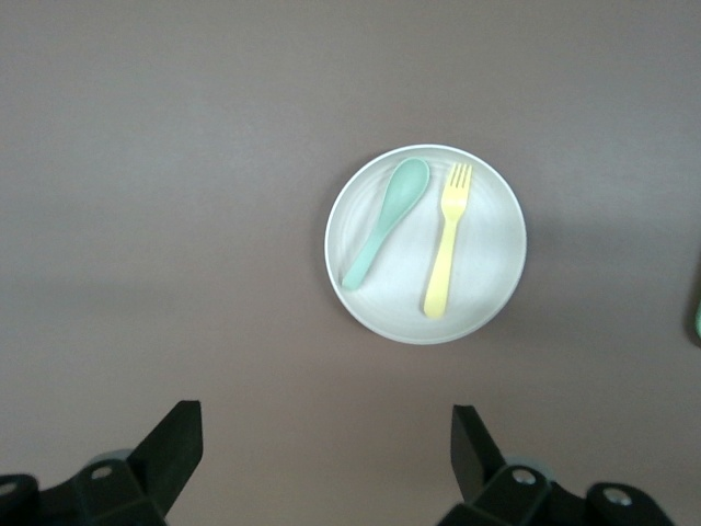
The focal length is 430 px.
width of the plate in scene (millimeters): 203
